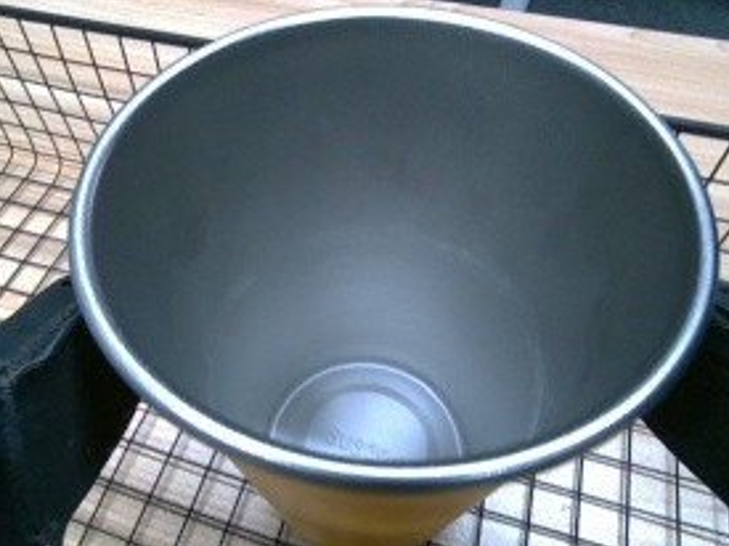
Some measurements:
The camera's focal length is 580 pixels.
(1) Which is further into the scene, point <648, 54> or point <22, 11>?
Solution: point <648, 54>
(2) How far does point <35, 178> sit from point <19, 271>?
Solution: ~51mm
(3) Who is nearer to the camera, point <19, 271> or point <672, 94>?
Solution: point <19, 271>
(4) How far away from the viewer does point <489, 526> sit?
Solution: ~160mm
